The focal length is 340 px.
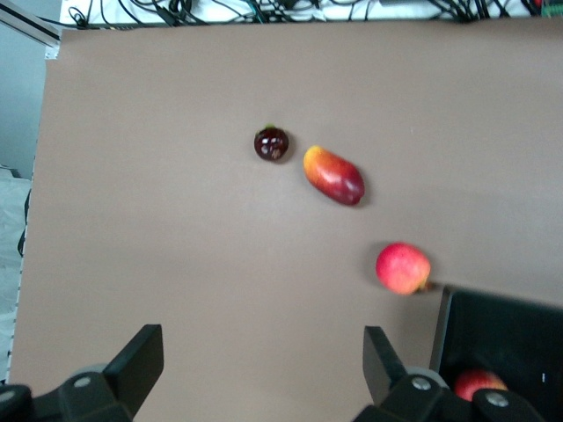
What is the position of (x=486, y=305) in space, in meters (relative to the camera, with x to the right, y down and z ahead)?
(0.311, 0.140, 0.520)

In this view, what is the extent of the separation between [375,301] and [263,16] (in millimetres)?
555

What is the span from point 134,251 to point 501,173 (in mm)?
694

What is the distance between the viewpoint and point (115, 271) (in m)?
0.73

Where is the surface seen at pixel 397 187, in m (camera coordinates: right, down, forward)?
(0.186, -0.045, 0.562)

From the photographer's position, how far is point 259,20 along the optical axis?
641 millimetres

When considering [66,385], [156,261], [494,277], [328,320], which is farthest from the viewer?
[156,261]

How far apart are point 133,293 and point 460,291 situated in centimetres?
62.4

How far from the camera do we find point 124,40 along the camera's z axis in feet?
2.41

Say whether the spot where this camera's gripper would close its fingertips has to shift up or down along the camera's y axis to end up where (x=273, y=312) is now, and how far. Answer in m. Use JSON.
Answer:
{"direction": "down", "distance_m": 0.116}

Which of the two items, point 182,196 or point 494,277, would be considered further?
point 182,196

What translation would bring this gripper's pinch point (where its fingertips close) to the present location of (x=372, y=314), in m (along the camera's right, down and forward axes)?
(0.158, 0.105, 0.406)

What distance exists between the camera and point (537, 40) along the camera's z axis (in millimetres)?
507

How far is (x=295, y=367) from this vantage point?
60.8cm

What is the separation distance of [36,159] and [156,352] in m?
0.87

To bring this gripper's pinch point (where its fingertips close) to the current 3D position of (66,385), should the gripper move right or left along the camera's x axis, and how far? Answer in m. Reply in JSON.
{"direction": "left", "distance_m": 0.056}

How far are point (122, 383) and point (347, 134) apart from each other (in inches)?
21.18

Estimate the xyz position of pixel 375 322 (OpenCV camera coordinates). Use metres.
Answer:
(0.152, 0.180, 0.568)

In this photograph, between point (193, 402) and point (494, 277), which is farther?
point (193, 402)

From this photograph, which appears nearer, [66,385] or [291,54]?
[66,385]

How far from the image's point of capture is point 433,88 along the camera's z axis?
1.799 ft

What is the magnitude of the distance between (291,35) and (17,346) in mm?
938

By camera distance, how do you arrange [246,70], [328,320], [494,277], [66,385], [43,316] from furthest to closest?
[43,316] > [246,70] > [328,320] > [494,277] > [66,385]

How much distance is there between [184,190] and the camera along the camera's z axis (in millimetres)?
683

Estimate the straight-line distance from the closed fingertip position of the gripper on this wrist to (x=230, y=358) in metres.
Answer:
0.54

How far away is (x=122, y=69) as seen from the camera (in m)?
0.73

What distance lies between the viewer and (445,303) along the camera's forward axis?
528 mm
